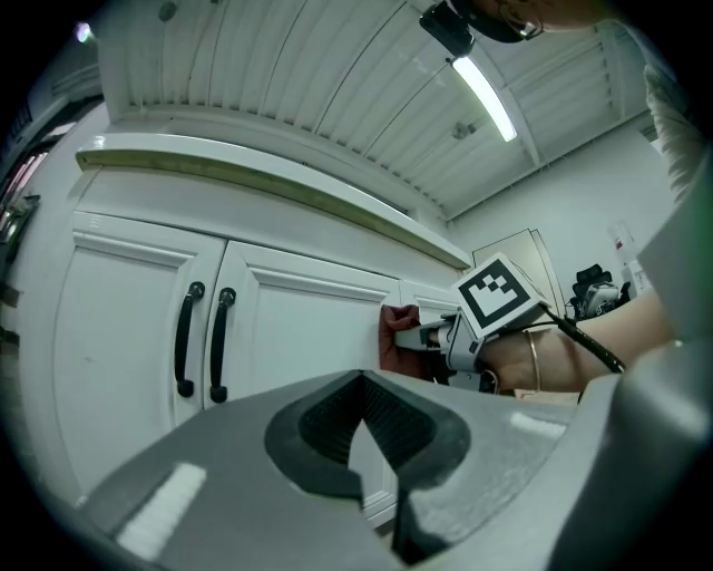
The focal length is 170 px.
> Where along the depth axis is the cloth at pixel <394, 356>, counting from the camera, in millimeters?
230
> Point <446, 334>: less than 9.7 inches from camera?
yes
